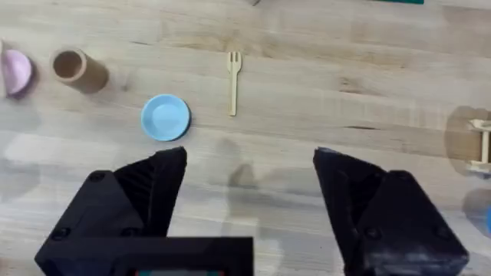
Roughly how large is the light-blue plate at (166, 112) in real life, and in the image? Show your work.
True size ~ 8.0 cm
Edge pixels: (141, 117), (190, 117)
Size in pixels = 190 - 141 = 49 px
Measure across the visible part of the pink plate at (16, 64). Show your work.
True size ~ 7.4 cm
Edge pixels: (16, 50), (16, 92)
Size in pixels = 92 - 50 = 42 px
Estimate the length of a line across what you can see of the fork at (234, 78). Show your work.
True size ~ 11.3 cm
Edge pixels: (234, 51), (234, 116)
Size in pixels = 116 - 51 = 65 px
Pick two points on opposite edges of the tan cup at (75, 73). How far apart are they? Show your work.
True size ~ 5.3 cm
Edge pixels: (68, 85), (88, 56)
Size in pixels = sqrt((88 - 68)**2 + (85 - 56)**2) = 35 px
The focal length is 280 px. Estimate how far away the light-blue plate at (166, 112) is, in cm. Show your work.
Depth = focal length * true size / size in pixels = 280 * 8.0 / 49 = 45.7 cm
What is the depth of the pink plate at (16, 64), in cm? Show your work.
Depth = focal length * true size / size in pixels = 280 * 7.4 / 42 = 49.3 cm
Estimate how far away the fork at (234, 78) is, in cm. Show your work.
Depth = focal length * true size / size in pixels = 280 * 11.3 / 65 = 48.7 cm
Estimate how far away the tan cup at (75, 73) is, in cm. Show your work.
Depth = focal length * true size / size in pixels = 280 * 5.3 / 35 = 42.4 cm
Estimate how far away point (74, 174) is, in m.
0.458
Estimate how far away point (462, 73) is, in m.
0.475
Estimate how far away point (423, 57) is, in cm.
48.0
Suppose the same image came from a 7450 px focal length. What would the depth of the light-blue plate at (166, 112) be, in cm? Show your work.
Depth = focal length * true size / size in pixels = 7450 * 8.0 / 49 = 1216.3 cm
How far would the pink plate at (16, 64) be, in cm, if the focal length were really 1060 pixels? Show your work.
Depth = focal length * true size / size in pixels = 1060 * 7.4 / 42 = 186.8 cm
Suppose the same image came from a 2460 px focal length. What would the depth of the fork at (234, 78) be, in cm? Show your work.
Depth = focal length * true size / size in pixels = 2460 * 11.3 / 65 = 427.7 cm
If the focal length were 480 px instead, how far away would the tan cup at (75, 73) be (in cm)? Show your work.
Depth = focal length * true size / size in pixels = 480 * 5.3 / 35 = 72.7 cm
